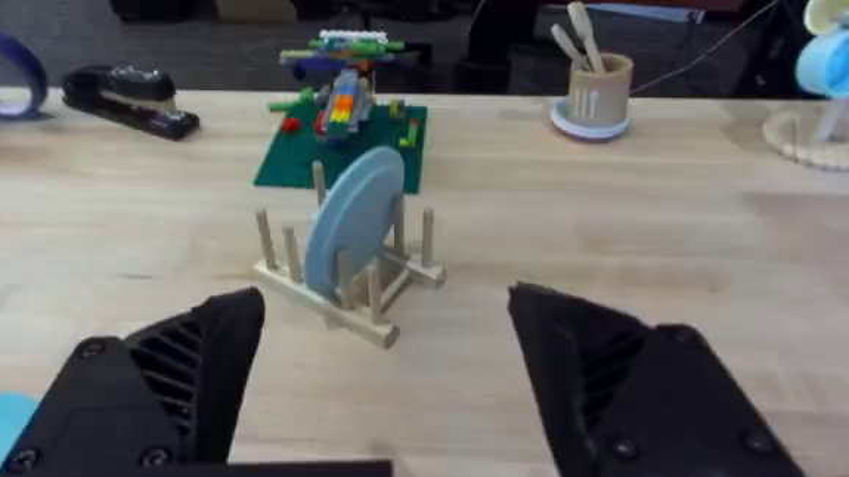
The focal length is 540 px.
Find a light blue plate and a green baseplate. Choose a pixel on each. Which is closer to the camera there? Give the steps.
Light blue plate: pixel (352, 223), depth ≈ 35.2 cm
Green baseplate: pixel (296, 149), depth ≈ 56.4 cm
Compare the depths: 35.2 < 56.4
Closer to the camera: light blue plate
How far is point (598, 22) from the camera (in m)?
2.857
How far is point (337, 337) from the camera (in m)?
0.394
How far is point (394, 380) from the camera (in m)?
0.367
